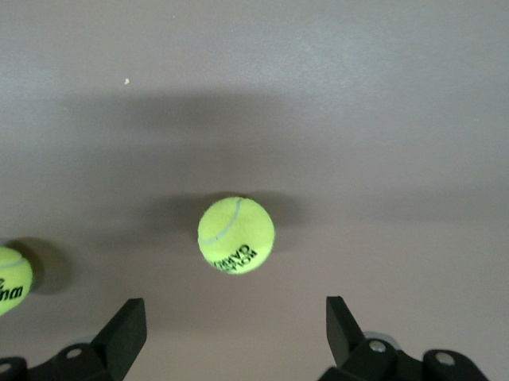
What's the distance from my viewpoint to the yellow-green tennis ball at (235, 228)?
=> Maybe 0.252 metres.
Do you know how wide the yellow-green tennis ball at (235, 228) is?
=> About 0.066 metres, judging by the image.
